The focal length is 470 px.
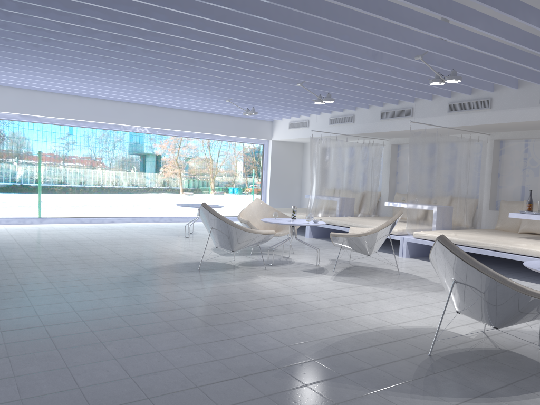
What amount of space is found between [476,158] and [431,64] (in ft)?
9.51

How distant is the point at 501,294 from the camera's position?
8.80ft

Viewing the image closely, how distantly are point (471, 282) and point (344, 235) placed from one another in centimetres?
253

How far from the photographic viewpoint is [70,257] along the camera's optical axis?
563 cm

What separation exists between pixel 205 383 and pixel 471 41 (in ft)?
13.5

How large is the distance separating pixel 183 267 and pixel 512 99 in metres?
5.03

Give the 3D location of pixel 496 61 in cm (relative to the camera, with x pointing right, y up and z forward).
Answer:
(268, 166, 552)

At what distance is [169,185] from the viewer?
1188cm

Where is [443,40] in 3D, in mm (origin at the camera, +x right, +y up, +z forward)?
(1839, 1711, 4950)

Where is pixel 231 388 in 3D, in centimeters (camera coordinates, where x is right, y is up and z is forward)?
(-19, -93, 233)

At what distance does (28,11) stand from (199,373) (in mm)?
3707

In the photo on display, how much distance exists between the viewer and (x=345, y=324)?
11.4 feet

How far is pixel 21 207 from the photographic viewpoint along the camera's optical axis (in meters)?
10.0

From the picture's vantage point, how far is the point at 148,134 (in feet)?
37.7

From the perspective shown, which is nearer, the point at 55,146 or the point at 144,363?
the point at 144,363

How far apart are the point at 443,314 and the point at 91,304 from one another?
2609 mm

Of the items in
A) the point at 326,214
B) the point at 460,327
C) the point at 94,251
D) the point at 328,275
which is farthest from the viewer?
the point at 326,214

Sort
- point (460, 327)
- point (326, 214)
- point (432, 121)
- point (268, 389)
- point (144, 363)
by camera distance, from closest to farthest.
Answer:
point (268, 389) → point (144, 363) → point (460, 327) → point (432, 121) → point (326, 214)

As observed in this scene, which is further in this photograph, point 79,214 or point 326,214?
point 79,214

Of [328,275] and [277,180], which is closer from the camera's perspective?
[328,275]

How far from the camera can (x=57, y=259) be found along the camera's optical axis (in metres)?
5.46

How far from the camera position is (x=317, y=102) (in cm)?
704

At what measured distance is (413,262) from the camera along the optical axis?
254 inches
